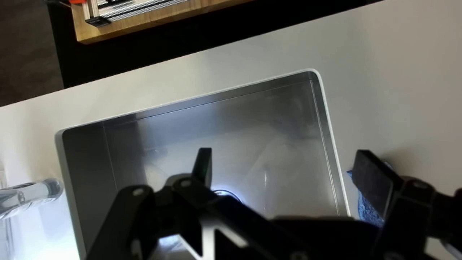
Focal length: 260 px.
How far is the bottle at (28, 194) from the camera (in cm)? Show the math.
Real span ≈ 4.7 cm
Opposite edges: (26, 183), (32, 206)
Span in pixels = √((32 − 26)² + (206 − 183)²) = 24 px
Distance = focal length × real span / span in pixels = 260 × 4.7 / 24 = 50.9 cm
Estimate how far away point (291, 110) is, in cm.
55.8
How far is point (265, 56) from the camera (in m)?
0.511
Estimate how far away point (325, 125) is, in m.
0.521
